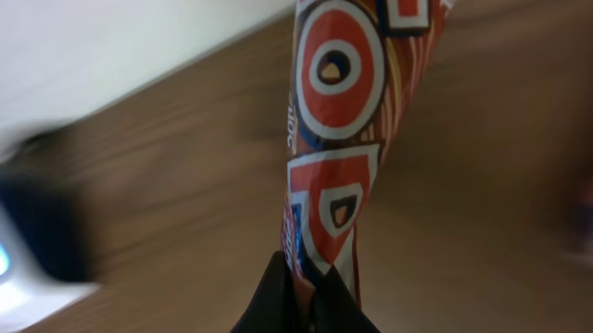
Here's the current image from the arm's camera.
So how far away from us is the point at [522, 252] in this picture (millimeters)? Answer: approx. 191 millimeters
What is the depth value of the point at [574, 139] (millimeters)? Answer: approx. 198 millimeters
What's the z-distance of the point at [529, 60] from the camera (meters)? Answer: approx. 0.215 meters
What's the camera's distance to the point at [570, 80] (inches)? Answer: approx. 8.1 inches
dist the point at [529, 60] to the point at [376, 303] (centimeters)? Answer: approx. 20.5 centimeters
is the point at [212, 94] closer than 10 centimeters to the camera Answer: no
